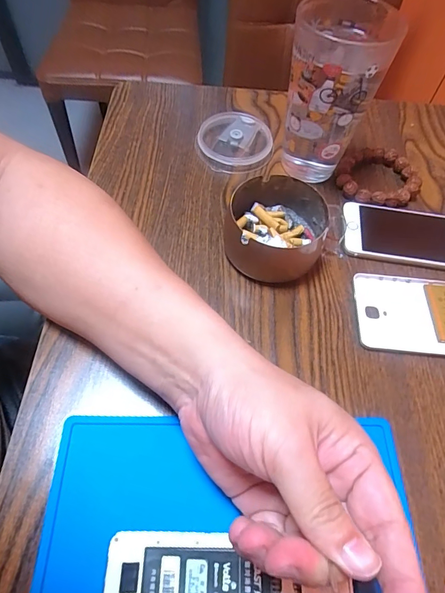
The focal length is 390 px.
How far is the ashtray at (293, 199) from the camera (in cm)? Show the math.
Edge pixels: (275, 175), (275, 283)
Physical size ≈ 9.6 cm
Size in pixels = 283 − 175 = 108 px
Distance from the camera = focal length × physical size / size in pixels = 390 × 9.6 / 108 = 34.7 cm
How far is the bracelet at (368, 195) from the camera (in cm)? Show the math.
Edge pixels: (336, 171), (421, 184)
Physical size ≈ 9.1 cm
Size in pixels = √((421 − 336)² + (184 − 171)²) = 86 px
Distance from the camera = focal length × physical size / size in pixels = 390 × 9.1 / 86 = 41.3 cm
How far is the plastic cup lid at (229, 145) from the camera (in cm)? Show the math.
Edge pixels: (195, 140), (273, 140)
Physical size ≈ 8.5 cm
Size in pixels = 273 − 195 = 78 px
Distance from the camera = focal length × physical size / size in pixels = 390 × 8.5 / 78 = 42.5 cm
